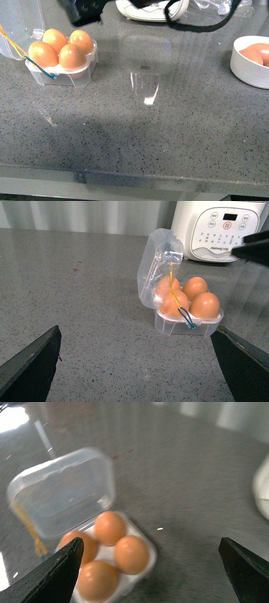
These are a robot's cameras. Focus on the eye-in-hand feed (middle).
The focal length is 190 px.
### From the fingertips, how far forward (along the gripper axis) is the box at column 175, row 323? (in centimeters) Format: JSON
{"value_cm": 12.5}

### If you want to line up with the box at column 175, row 323, is it a left or a right move? Format: JSON
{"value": "right"}

